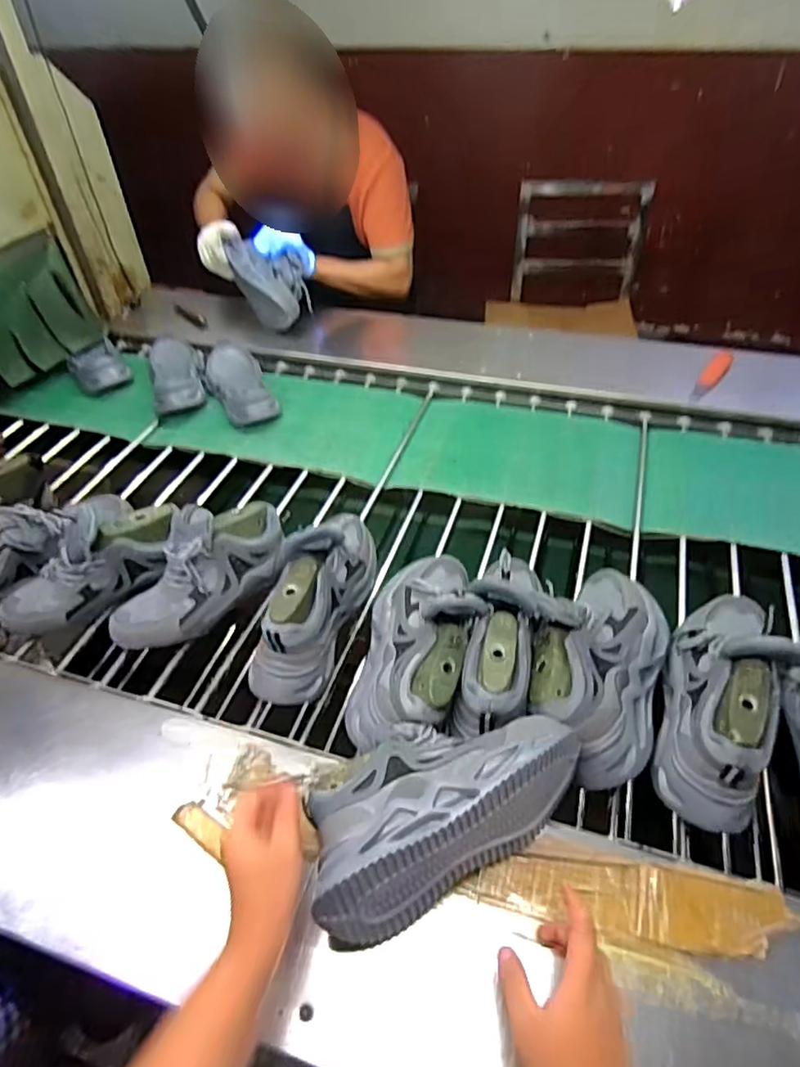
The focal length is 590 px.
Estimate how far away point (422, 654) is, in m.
0.64
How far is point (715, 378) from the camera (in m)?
1.16
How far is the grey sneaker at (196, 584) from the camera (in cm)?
80.0
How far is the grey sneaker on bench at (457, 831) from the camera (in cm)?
56.4
